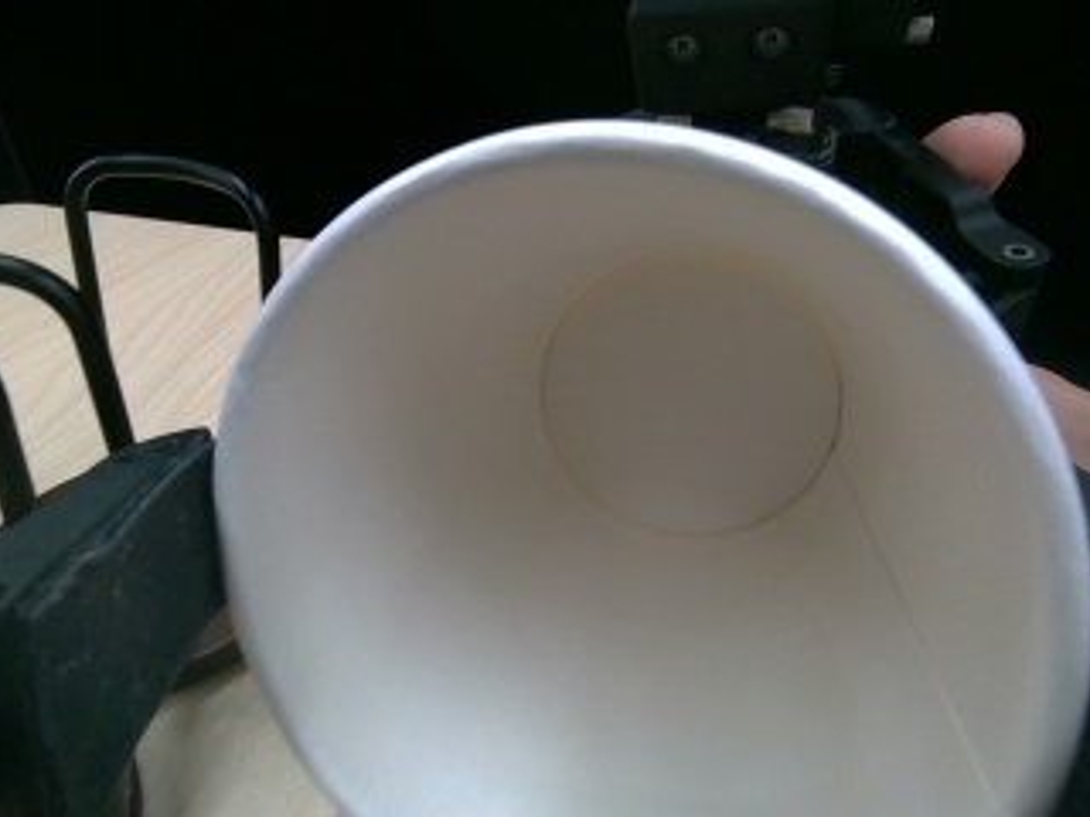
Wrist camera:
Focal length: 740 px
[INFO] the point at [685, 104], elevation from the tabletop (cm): 16.0
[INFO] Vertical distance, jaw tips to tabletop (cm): 12.4
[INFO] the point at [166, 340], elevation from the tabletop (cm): 0.0
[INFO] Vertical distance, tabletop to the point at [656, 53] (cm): 17.1
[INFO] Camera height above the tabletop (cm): 18.9
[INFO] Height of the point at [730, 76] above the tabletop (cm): 16.8
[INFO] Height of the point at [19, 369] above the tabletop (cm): 0.0
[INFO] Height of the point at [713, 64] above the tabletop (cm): 17.0
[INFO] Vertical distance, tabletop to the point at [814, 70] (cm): 17.1
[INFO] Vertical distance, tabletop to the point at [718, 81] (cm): 16.6
